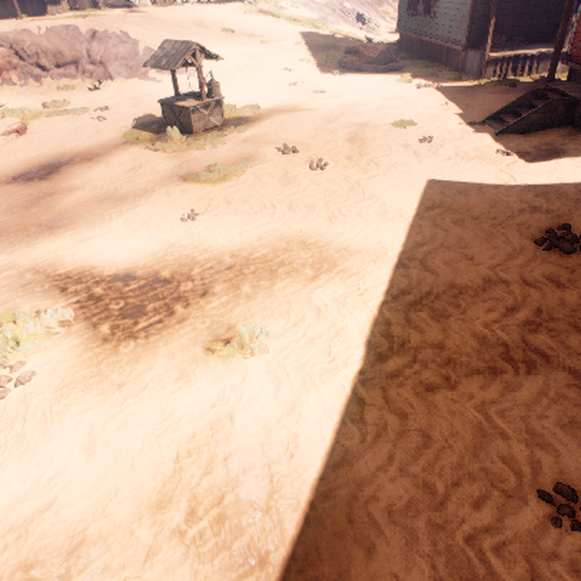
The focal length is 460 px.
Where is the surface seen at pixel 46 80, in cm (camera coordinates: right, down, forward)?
(-1103, -951, 2087)

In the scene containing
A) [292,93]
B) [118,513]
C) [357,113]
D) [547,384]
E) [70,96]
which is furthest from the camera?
[70,96]

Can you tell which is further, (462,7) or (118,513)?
(462,7)

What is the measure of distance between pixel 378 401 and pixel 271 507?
5.14 feet

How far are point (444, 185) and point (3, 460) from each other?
862cm

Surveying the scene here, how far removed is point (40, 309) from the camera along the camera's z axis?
20.8 feet

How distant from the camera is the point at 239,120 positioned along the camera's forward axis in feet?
47.9

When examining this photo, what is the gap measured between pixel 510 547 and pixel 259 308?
3.91 m

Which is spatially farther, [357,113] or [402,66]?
[402,66]

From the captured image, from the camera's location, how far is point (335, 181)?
9.90 metres

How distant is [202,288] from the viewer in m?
6.80

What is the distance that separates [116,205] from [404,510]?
798cm

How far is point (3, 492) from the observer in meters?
4.27

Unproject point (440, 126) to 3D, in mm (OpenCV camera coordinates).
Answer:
(4158, -4550, 12623)

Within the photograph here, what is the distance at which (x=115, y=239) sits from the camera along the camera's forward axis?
26.7ft

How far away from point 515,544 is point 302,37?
1066 inches

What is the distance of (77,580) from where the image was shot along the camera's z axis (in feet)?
11.8

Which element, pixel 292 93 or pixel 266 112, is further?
pixel 292 93

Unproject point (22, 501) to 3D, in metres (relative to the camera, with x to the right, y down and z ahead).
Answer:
(-2.43, 1.91, 4.20)

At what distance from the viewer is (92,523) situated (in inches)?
156

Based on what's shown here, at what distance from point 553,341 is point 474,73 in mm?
15913

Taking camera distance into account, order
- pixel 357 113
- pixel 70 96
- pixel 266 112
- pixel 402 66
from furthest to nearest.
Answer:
pixel 402 66 → pixel 70 96 → pixel 266 112 → pixel 357 113

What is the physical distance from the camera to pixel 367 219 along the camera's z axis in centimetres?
833
